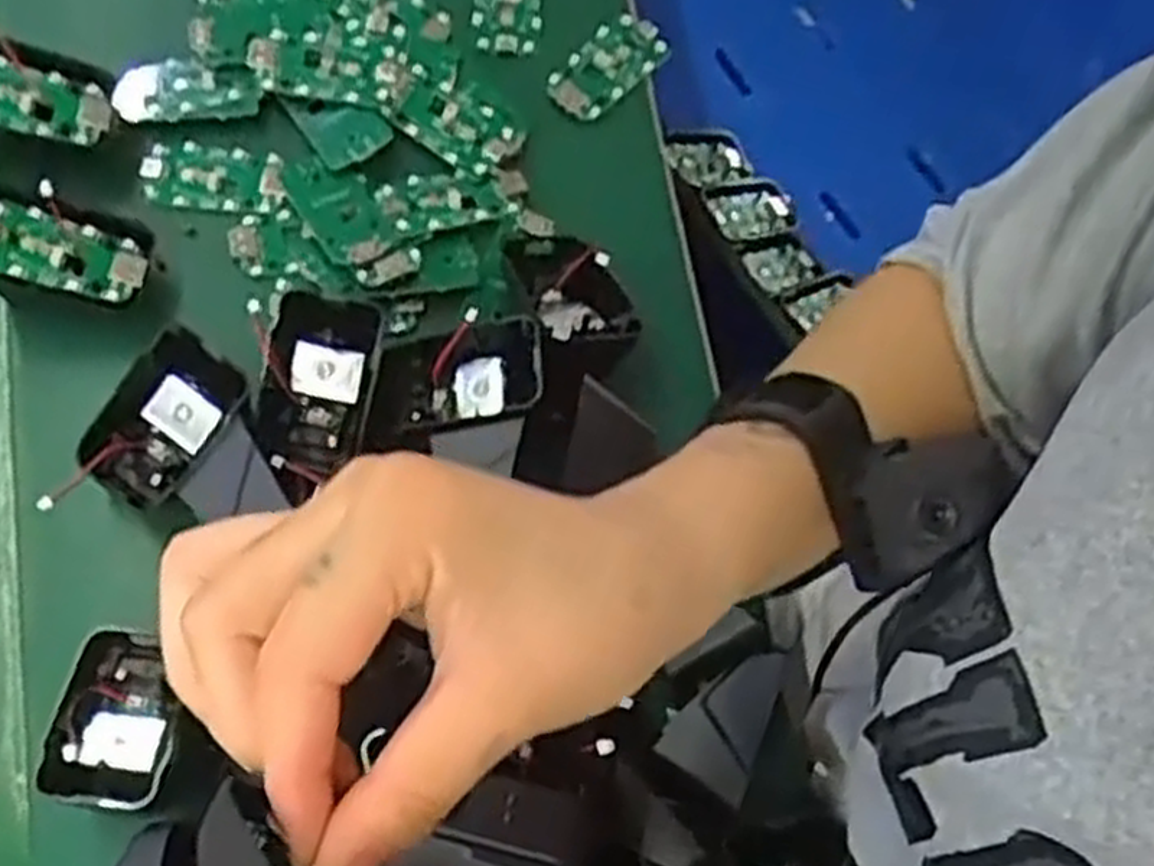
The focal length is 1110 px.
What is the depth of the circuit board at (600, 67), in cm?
52.0
